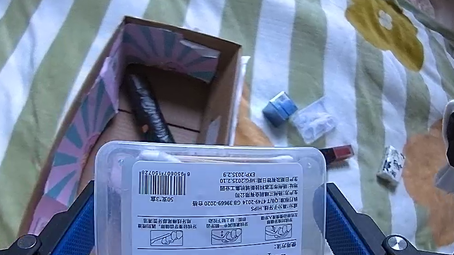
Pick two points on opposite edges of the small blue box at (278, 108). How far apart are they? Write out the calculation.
True size ≈ 4.8 cm
Endpoints: (267, 119), (290, 99)
Size in pixels = sqrt((290 - 267)^2 + (119 - 99)^2) = 30 px
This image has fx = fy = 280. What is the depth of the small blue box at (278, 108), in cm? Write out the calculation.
Distance from the camera = focal length * true size / size in pixels = 280 * 4.8 / 30 = 44.8 cm
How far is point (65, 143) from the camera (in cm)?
26.4
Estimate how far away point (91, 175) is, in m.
0.328
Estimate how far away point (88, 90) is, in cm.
29.0
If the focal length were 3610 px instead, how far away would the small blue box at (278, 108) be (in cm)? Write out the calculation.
Distance from the camera = focal length * true size / size in pixels = 3610 * 4.8 / 30 = 577.6 cm
